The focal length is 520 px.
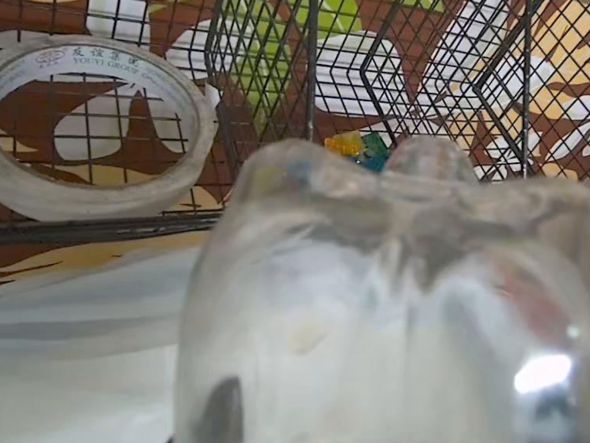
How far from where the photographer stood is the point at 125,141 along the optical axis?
1.248 ft

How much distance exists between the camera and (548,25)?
0.400 meters

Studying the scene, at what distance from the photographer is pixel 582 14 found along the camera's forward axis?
1.257ft

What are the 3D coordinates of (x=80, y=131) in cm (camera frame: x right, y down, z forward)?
(-13.6, -5.9, 36.3)

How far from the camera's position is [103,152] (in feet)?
1.256

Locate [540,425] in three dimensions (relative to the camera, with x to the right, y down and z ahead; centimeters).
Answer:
(3.0, 2.3, 6.4)

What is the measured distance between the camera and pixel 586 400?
6.5cm

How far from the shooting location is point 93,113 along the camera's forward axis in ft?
1.160

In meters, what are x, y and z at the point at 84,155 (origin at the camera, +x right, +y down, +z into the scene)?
(-0.138, -0.046, 0.379)

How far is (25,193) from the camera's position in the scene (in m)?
0.202

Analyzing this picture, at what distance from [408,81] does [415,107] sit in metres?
0.038

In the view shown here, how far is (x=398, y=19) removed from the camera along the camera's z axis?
1.162 ft

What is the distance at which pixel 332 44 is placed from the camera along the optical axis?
0.359 metres
